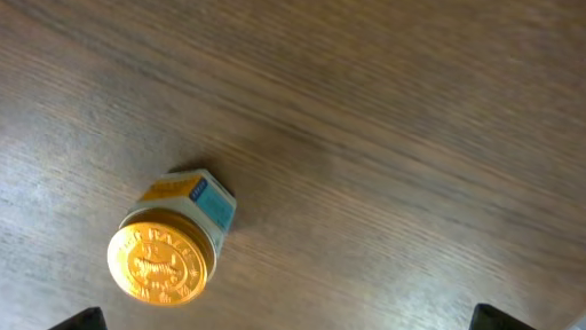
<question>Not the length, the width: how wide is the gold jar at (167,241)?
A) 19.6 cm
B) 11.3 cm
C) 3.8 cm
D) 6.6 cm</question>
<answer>C</answer>
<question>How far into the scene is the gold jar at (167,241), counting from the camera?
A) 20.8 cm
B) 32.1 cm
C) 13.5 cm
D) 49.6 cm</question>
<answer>C</answer>
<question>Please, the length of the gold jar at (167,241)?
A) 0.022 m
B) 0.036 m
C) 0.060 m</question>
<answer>C</answer>
